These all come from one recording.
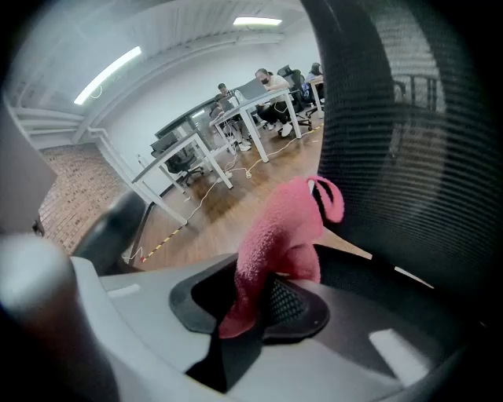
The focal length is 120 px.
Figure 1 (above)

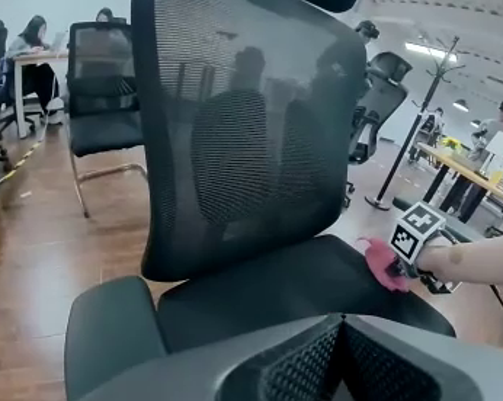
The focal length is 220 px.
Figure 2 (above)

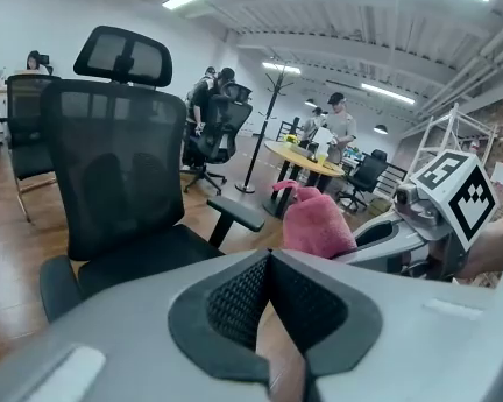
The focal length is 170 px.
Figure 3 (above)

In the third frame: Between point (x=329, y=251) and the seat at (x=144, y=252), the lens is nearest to point (x=329, y=251).
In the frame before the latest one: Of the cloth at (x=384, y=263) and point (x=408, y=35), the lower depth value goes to the cloth at (x=384, y=263).
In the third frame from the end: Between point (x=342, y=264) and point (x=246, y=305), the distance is 11.8 centimeters.
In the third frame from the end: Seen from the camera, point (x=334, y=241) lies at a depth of 50.4 centimeters.
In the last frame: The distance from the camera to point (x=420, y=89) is 233.2 centimeters.
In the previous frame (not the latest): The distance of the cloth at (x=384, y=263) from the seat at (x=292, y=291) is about 22.0 centimeters.
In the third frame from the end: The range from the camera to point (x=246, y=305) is 7.5 centimeters.
